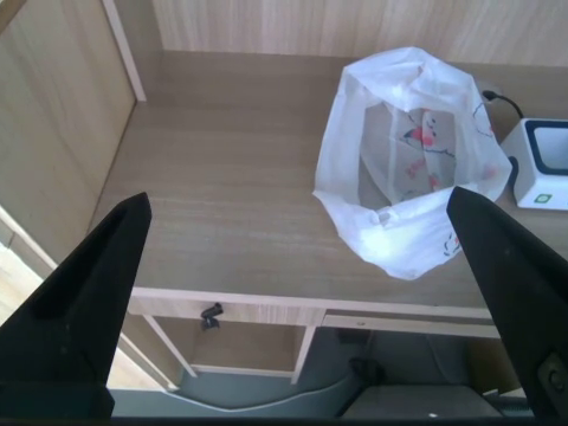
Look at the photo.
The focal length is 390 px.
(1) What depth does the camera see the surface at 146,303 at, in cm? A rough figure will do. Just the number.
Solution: 54
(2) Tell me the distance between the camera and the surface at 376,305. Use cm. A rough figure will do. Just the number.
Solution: 47
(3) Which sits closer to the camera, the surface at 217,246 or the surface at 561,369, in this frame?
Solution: surface at 561,369
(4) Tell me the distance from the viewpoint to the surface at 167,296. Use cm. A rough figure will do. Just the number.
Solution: 48
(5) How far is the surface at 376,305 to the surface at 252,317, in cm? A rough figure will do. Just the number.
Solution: 19
